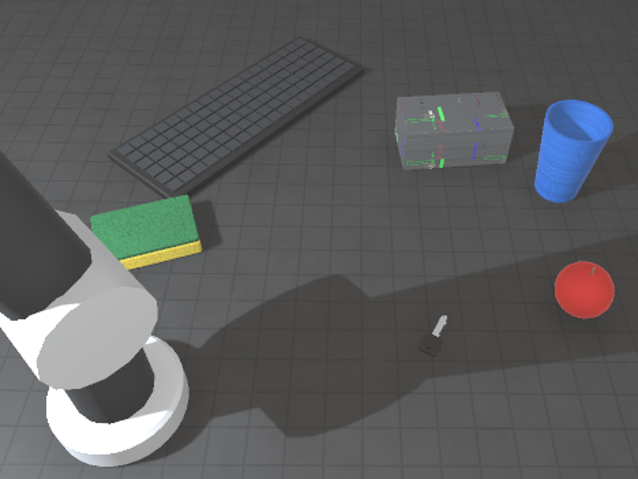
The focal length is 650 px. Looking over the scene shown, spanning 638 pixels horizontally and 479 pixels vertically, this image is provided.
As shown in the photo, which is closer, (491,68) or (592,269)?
(592,269)

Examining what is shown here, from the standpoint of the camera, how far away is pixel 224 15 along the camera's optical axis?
1.072 metres

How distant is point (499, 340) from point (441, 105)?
31.5 cm

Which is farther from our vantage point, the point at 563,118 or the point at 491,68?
the point at 491,68

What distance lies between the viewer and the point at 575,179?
0.748 meters

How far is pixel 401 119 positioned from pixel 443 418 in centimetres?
37.7

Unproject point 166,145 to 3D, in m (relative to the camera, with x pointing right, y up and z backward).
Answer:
(-0.194, 0.121, -0.843)

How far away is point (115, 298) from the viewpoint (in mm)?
460

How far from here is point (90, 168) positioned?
0.843 metres

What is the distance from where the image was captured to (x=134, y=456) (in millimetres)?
587

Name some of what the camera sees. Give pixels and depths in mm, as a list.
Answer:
- sponge [149, 232]: 737 mm
- box [453, 130]: 784 mm
- cup [566, 153]: 716 mm
- keyboard [233, 119]: 874 mm

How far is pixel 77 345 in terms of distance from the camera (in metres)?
0.462

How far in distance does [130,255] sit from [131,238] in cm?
2.4

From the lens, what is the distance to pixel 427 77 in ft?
3.135

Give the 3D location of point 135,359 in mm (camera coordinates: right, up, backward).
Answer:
(-151, -99, -554)

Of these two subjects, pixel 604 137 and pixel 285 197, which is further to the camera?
pixel 285 197

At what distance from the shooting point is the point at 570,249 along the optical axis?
0.738 meters

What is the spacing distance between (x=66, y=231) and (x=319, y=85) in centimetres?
54.9
